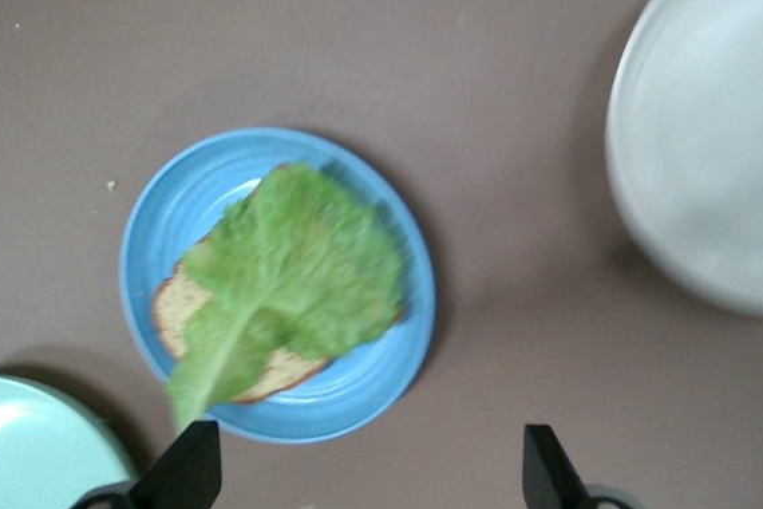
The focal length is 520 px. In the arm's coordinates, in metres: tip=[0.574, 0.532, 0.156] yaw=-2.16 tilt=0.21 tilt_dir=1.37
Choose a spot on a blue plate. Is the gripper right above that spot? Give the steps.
Blue plate: at (216, 172)
Where the gripper would land: (442, 295)
Offset right in the picture ≈ -0.133 m
Offset up in the picture ≈ 0.077 m
Picture right, in the arm's axes = (cos(yaw), sin(yaw)) = (cos(-2.16), sin(-2.16)) = (-0.556, -0.831)
Picture up, in the arm's axes = (-sin(yaw), cos(yaw)) = (0.831, -0.556)
Move = offset right × picture right + offset up × picture up = -0.133 × (-0.556, -0.831) + 0.077 × (0.831, -0.556) = (0.138, 0.068) m
New position = tip + move = (0.574, 0.532) + (0.138, 0.068) = (0.712, 0.600) m
Distance to move = √(0.138² + 0.068²) = 0.154 m
Lined up (within 0.02 m)? 0.154 ≥ 0.02, so no
